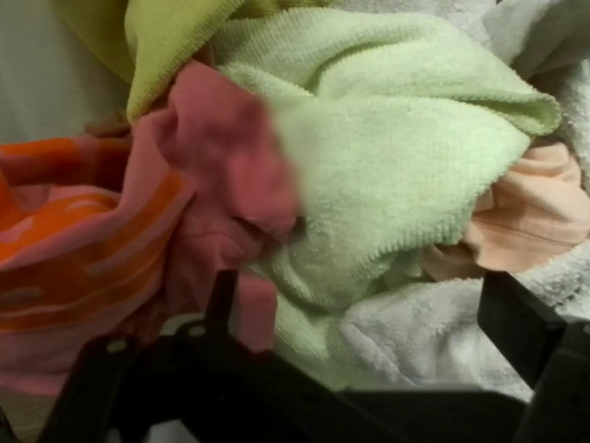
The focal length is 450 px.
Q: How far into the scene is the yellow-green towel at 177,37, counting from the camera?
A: 17.1 centimetres
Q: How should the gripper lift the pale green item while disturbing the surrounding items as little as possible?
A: Pinch a single raised fold firmly and lift it slowly.
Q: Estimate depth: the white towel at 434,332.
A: 17.8 centimetres
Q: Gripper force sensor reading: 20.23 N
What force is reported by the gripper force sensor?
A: 20.23 N
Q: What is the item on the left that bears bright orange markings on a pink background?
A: A crumpled piece of fabric
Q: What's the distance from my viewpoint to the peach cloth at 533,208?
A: 16.6 centimetres
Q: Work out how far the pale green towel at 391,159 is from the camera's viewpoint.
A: 15.8 centimetres
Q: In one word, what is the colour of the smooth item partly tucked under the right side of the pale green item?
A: Peach
